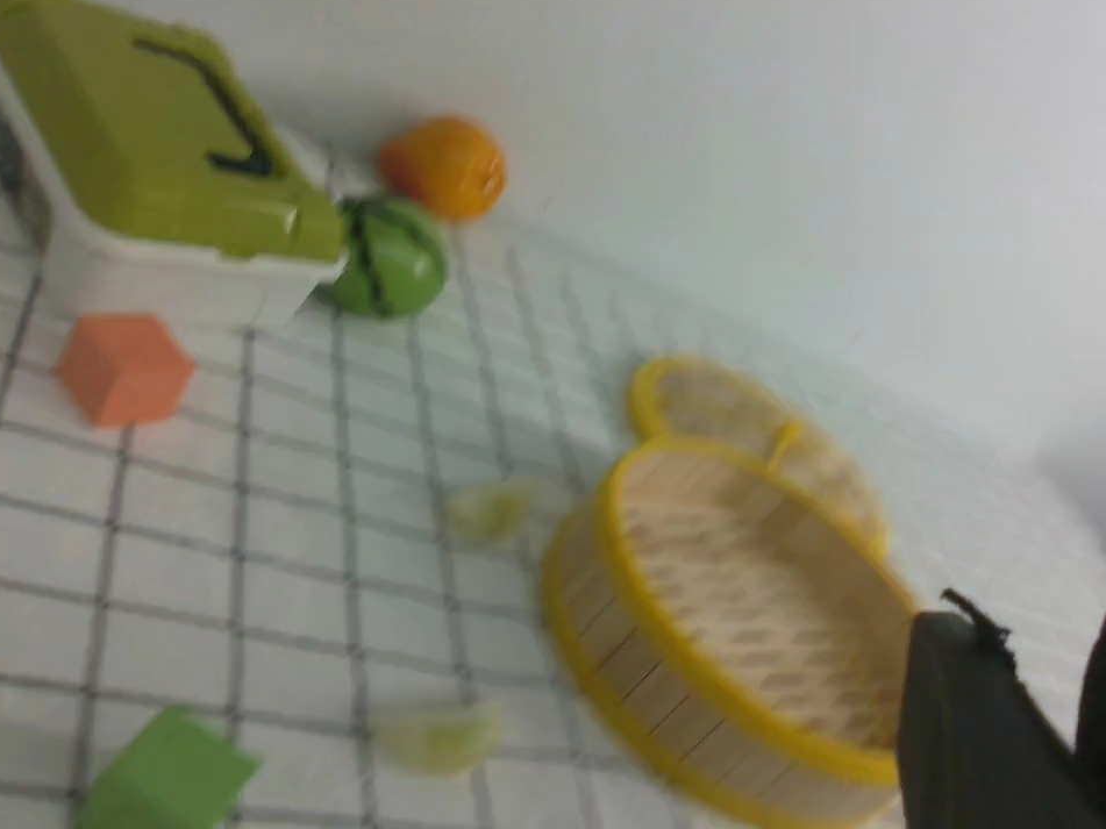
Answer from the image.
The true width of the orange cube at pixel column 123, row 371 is five centimetres.
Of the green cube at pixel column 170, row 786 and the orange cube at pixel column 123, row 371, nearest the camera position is the green cube.
